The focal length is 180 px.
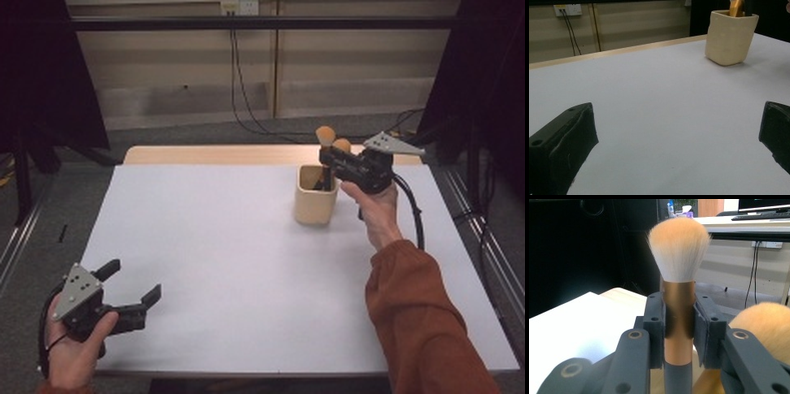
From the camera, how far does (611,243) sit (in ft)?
5.06

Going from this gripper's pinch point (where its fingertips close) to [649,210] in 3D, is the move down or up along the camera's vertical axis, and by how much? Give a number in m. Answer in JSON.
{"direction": "up", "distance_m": 0.614}

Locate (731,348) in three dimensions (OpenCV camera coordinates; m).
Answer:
(0.026, 0.019, 0.063)

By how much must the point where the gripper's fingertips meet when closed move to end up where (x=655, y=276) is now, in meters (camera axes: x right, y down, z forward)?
(-0.039, -0.164, 1.292)

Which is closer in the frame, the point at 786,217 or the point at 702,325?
the point at 702,325

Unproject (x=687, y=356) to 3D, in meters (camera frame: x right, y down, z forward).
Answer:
(0.014, 0.030, 0.090)

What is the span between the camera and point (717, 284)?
57.99 inches

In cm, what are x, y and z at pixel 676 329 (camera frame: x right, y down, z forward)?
(0.8, 1.6, 8.7)

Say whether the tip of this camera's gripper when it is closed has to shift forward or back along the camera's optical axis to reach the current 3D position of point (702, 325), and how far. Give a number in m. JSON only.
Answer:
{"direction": "back", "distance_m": 0.037}

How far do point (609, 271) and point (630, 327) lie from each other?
4.261ft

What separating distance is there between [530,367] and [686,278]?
14.54 inches

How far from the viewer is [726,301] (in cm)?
165.5

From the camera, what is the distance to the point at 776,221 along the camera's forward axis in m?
1.08

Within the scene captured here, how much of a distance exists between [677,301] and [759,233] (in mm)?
902

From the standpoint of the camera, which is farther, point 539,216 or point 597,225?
point 597,225

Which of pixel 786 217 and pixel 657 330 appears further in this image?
pixel 786 217

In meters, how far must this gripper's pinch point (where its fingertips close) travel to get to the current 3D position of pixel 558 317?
0.45

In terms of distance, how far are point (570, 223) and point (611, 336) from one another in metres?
1.19

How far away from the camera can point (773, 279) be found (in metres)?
1.19

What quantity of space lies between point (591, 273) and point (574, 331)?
1.16 meters

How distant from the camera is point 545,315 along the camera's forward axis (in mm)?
482

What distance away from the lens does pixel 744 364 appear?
0.05 m

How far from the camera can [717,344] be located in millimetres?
73

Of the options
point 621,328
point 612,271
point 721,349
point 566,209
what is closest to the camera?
point 721,349

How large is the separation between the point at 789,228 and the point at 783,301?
563 mm

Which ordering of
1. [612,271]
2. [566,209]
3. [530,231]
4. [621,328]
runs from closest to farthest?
[621,328] → [530,231] → [566,209] → [612,271]

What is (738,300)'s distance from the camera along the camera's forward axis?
1630 mm
